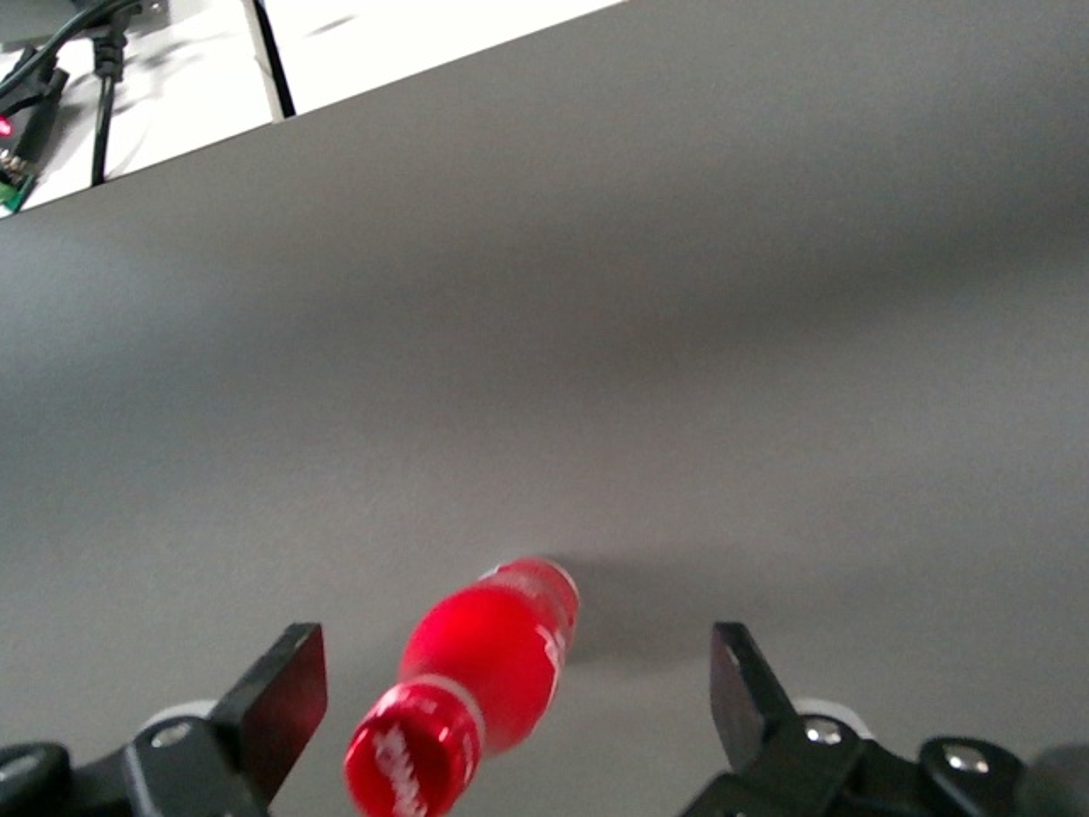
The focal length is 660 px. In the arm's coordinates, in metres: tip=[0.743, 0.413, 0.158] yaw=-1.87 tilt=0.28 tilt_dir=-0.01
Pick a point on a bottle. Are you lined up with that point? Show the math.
Bottle: pixel (482, 662)
Spot straight below the gripper: (560, 571)
Error right in the image ~ -0.014 m
Error up in the image ~ -0.014 m
Image right, in the arm's axes = (cos(yaw), sin(yaw)) = (cos(-1.87), sin(-1.87)) = (-0.295, -0.956)
Image up, in the arm's axes = (-sin(yaw), cos(yaw)) = (0.956, -0.295)
Move = error right * image right + error up * image up = -0.014 * (-0.295, -0.956) + (-0.014) * (0.956, -0.295) = (-0.009, 0.018) m
Target = tip + move = (0.743, 0.413) + (-0.009, 0.018) = (0.734, 0.431) m
Distance to move = sqrt((-0.009)**2 + 0.018**2) = 0.02012 m
Lined up (within 0.02 m)? 0.02012 >= 0.02, so no
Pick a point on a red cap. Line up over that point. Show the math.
Red cap: pixel (414, 753)
Spot straight below the gripper: (560, 571)
Error right in the image ~ -0.021 m
Error up in the image ~ -0.024 m
Image right, in the arm's axes = (cos(yaw), sin(yaw)) = (cos(-1.87), sin(-1.87)) = (-0.295, -0.956)
Image up, in the arm's axes = (-sin(yaw), cos(yaw)) = (0.956, -0.295)
Move = error right * image right + error up * image up = -0.021 * (-0.295, -0.956) + (-0.024) * (0.956, -0.295) = (-0.017, 0.027) m
Target = tip + move = (0.743, 0.413) + (-0.017, 0.027) = (0.726, 0.440) m
Distance to move = sqrt((-0.017)**2 + 0.027**2) = 0.032 m
Lined up to begin with (within 0.02 m)? 0.032 >= 0.02, so no
